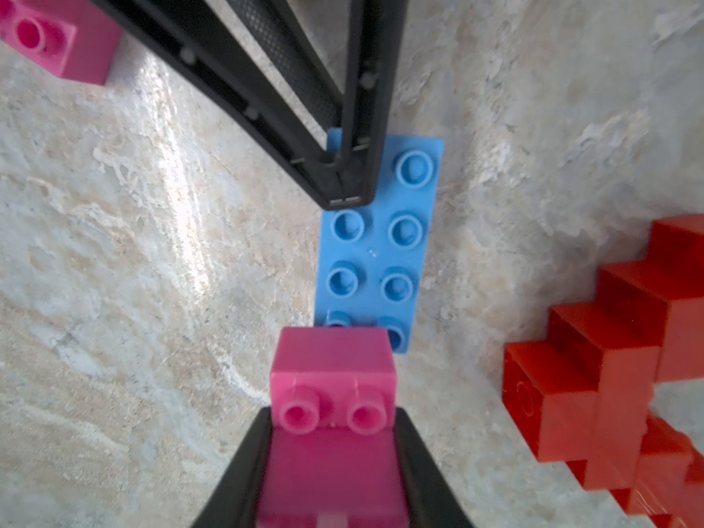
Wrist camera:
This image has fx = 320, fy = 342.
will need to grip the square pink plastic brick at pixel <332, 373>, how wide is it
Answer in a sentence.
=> That'd be about 3.1 cm.
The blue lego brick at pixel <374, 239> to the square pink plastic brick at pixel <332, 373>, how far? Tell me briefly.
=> approx 3.6 cm
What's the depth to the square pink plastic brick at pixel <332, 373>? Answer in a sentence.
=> The square pink plastic brick at pixel <332, 373> sits about 8.0 cm away.
